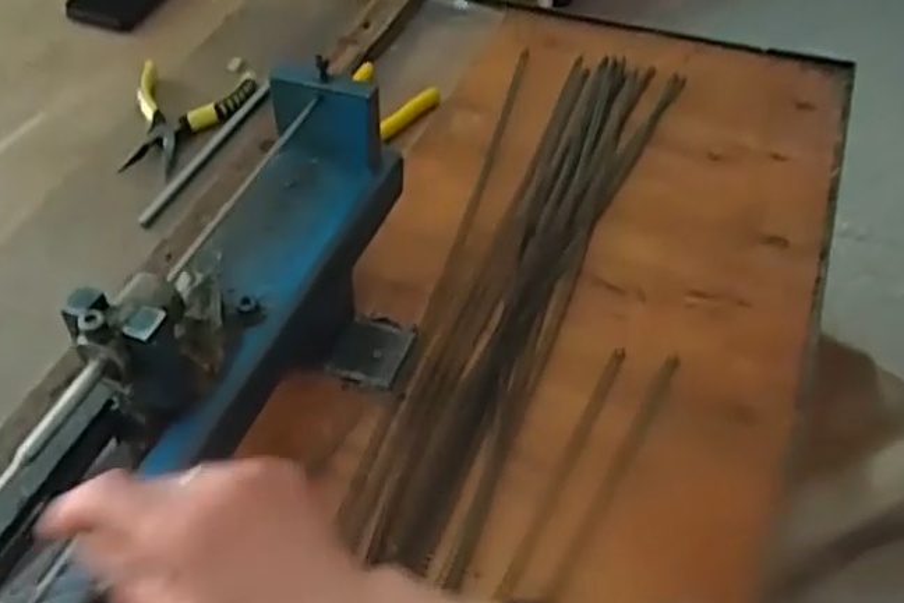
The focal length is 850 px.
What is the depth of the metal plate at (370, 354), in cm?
57.5
